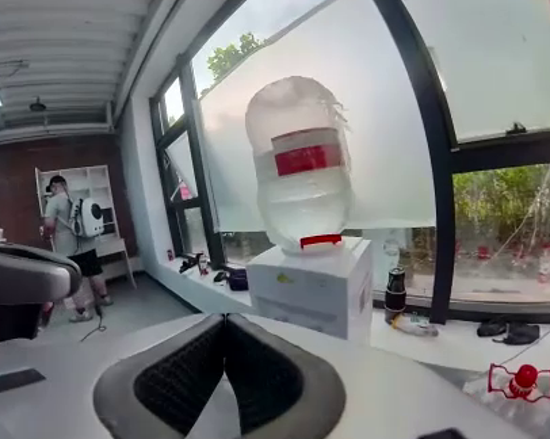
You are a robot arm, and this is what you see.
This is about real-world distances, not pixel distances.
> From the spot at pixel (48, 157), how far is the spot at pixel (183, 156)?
2.26 metres
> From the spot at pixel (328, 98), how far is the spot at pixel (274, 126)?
0.17 metres
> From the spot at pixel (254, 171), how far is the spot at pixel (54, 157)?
3.11 metres
